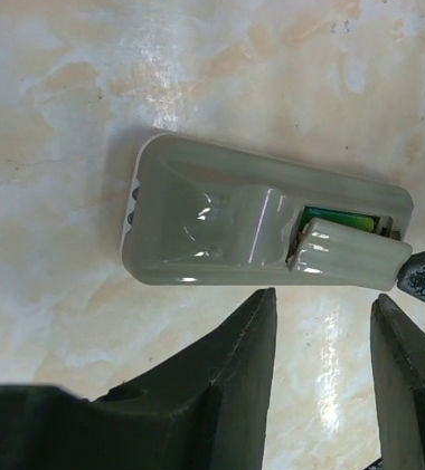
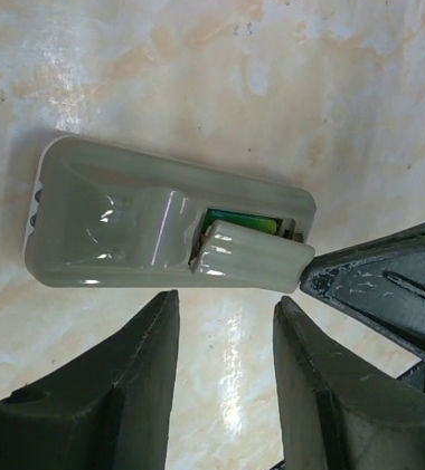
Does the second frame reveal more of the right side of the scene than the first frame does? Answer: Yes.
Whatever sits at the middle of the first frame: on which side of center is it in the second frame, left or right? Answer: Left.
